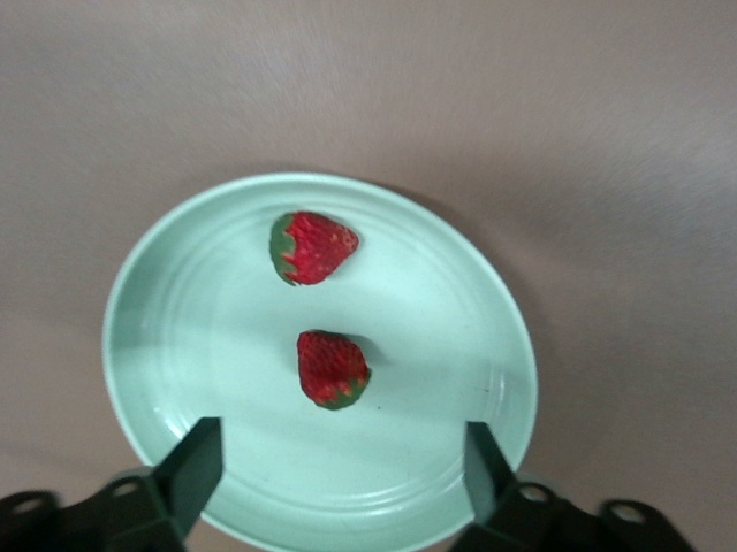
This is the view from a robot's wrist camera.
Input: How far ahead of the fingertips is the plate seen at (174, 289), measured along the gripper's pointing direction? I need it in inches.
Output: That'd be 2.0 in.
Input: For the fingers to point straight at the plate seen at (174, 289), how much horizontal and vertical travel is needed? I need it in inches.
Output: The move is 3.3 in to the left and 2.1 in up.
